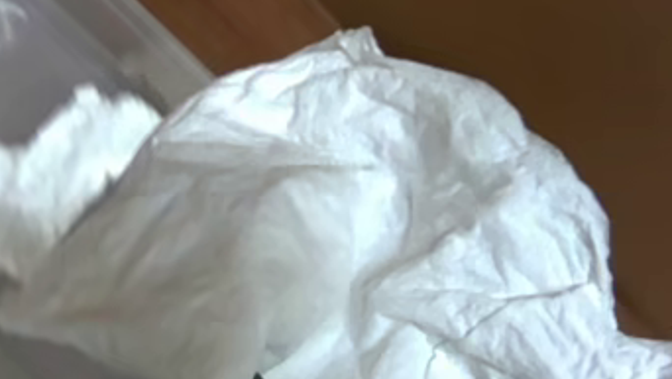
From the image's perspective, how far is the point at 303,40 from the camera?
0.481 meters

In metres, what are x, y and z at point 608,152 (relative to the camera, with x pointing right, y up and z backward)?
(0.154, 0.022, -0.398)

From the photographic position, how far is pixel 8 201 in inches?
13.49

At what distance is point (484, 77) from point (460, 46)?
0.025 metres

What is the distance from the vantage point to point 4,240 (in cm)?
33.6

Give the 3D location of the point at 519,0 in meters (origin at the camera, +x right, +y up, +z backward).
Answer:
(0.098, 0.103, -0.367)

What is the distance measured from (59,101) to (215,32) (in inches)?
4.96

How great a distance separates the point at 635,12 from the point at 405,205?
0.235 metres

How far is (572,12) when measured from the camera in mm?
351

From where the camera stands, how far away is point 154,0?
45.6cm

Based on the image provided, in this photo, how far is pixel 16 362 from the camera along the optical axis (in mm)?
345

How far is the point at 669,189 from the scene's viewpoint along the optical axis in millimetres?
388

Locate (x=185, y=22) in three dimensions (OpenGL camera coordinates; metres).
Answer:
(-0.111, 0.123, -0.457)

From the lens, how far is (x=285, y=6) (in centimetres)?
48.7

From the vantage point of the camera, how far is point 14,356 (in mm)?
346
